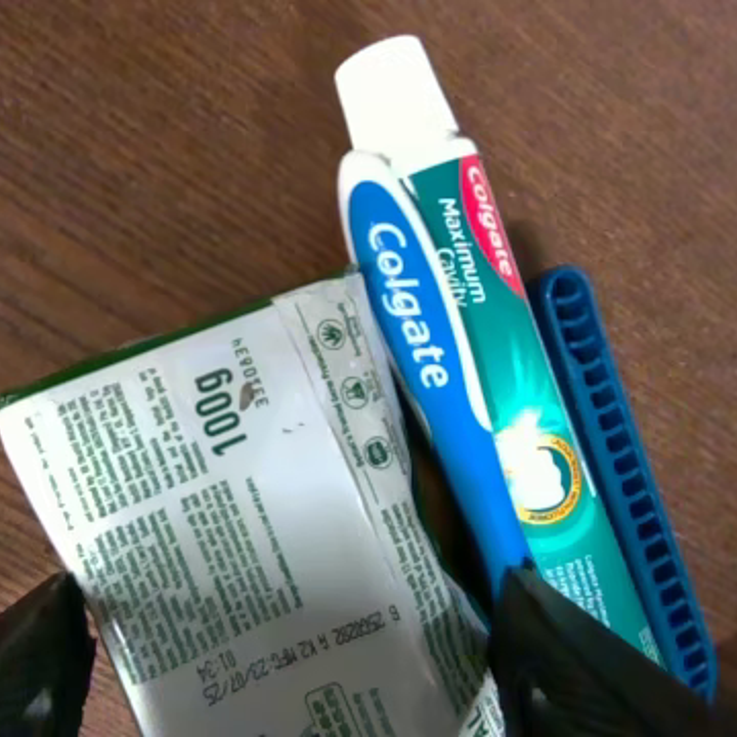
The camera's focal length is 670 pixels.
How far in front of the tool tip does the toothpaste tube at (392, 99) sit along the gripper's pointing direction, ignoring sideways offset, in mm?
48 millimetres
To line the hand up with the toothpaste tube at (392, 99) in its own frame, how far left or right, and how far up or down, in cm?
Right 1.6 centimetres; up 6.4 centimetres
